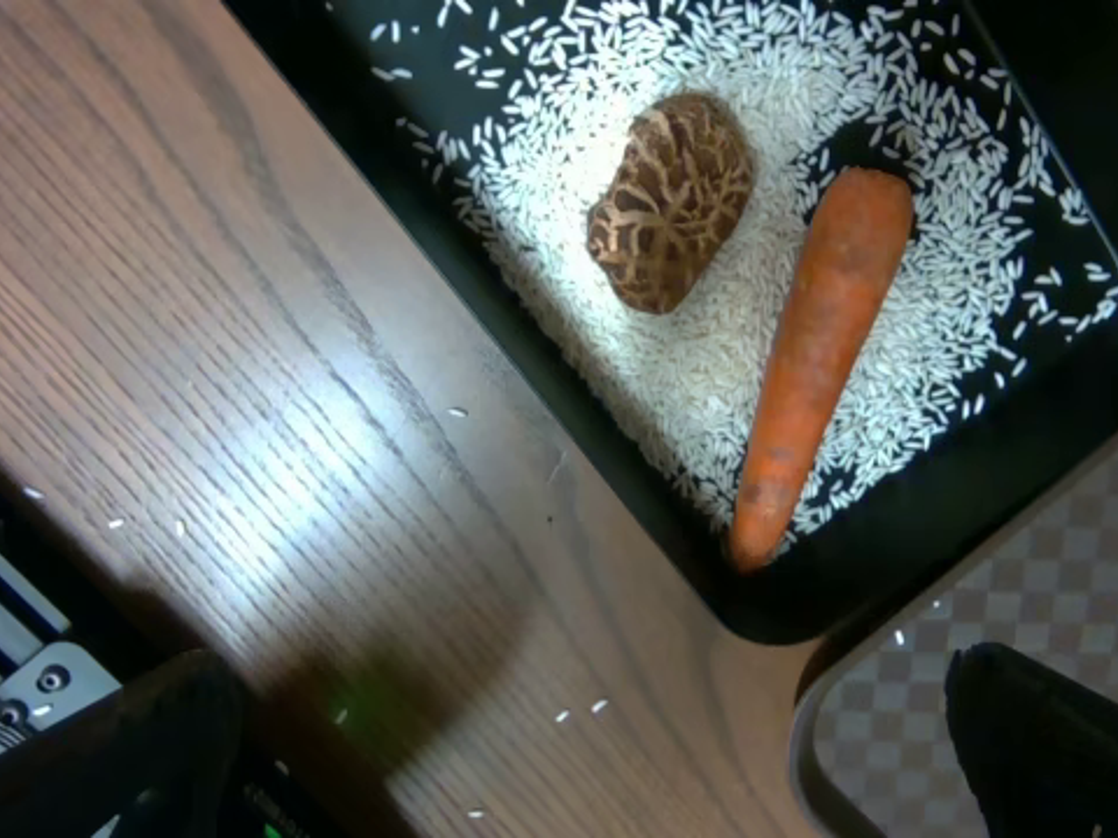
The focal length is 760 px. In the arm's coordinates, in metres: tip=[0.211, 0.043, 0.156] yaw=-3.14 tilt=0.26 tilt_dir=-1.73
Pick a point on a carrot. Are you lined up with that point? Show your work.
Carrot: at (865, 212)
Spot straight below the gripper: (572, 425)
Gap right in the picture ≈ 0.085 m
Gap up in the picture ≈ 0.069 m
Picture right, in the arm's axes = (cos(yaw), sin(yaw)) = (cos(-3.14), sin(-3.14)) = (-1.000, -0.002)
Picture up, in the arm's axes = (-sin(yaw), cos(yaw)) = (0.002, -1.000)
Move = gap right × picture right + gap up × picture up = 0.085 × (-1.000, -0.002) + 0.069 × (0.002, -1.000) = (-0.085, -0.069) m
Target = tip + move = (0.211, 0.043) + (-0.085, -0.069) = (0.126, -0.026) m
Length of the move = √((-0.085)² + (-0.069)²) = 0.109 m
Lined up (within 0.02 m)? 0.109 ≥ 0.02, so no
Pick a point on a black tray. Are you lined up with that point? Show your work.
Black tray: at (865, 562)
Spot straight below the gripper: (572, 425)
Gap right in the picture ≈ 0.102 m
Gap up in the picture ≈ -0.047 m
Picture right, in the arm's axes = (cos(yaw), sin(yaw)) = (cos(-3.14), sin(-3.14)) = (-1.000, -0.002)
Picture up, in the arm's axes = (-sin(yaw), cos(yaw)) = (0.002, -1.000)
Move = gap right × picture right + gap up × picture up = 0.102 × (-1.000, -0.002) + (-0.047) × (0.002, -1.000) = (-0.102, 0.047) m
Target = tip + move = (0.211, 0.043) + (-0.102, 0.047) = (0.109, 0.090) m
Length of the move = √((-0.102)² + 0.047²) = 0.112 m
Lined up (within 0.02 m)? 0.112 ≥ 0.02, so no
